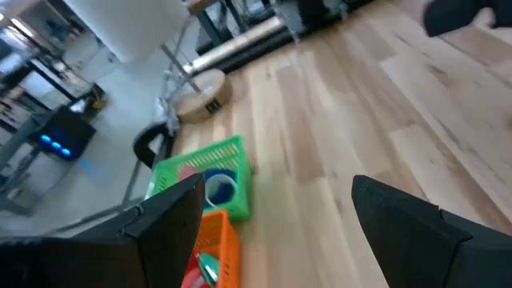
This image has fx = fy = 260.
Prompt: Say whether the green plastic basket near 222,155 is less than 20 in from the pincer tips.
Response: yes

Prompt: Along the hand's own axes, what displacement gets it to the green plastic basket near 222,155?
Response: left by 2.5 in, down by 3.5 in, forward by 10.4 in

